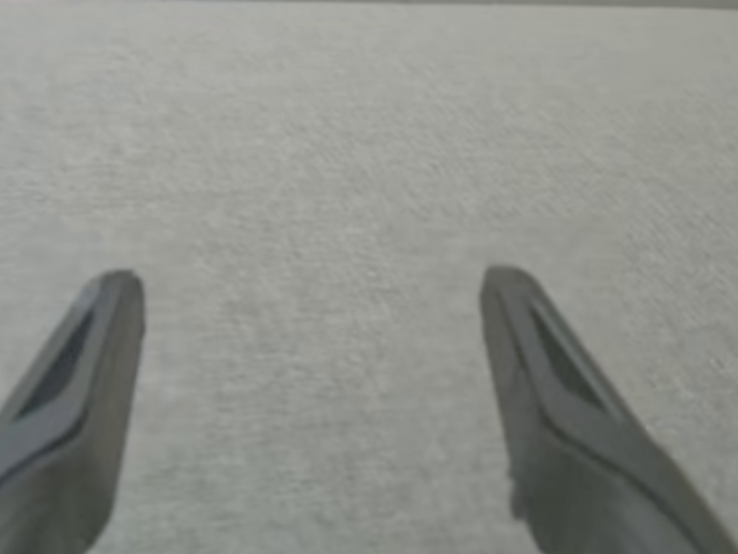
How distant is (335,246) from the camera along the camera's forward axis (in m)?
0.218

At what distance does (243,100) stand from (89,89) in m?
0.049

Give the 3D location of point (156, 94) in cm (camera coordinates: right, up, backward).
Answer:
(-6.8, 5.9, -27.1)

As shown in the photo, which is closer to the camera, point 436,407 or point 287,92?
point 436,407

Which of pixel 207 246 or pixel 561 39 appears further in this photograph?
pixel 561 39

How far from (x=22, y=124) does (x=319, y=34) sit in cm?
13.0

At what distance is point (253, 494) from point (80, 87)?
0.166 meters

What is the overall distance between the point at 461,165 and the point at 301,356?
0.096 m

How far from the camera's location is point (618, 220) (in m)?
0.246

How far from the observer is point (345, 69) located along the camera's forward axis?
30.6 cm

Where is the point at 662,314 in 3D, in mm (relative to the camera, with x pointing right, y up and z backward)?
(71, -9, -216)

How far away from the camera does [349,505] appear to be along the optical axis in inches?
6.34

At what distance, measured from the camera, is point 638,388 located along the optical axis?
0.641 feet

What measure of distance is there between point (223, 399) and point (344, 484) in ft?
0.099

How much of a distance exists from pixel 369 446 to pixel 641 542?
10.1cm

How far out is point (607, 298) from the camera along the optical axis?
0.218 metres

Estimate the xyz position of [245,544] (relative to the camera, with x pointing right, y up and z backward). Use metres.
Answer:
(-0.022, -0.046, -0.152)

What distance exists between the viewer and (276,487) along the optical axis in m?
0.161

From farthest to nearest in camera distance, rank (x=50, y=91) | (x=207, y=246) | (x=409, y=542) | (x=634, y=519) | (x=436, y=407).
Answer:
(x=50, y=91) > (x=207, y=246) > (x=436, y=407) > (x=409, y=542) > (x=634, y=519)

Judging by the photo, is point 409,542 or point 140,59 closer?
point 409,542

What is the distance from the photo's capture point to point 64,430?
0.253 ft

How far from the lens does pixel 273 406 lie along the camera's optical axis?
17.5cm

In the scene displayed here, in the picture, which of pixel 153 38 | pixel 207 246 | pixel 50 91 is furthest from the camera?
pixel 153 38
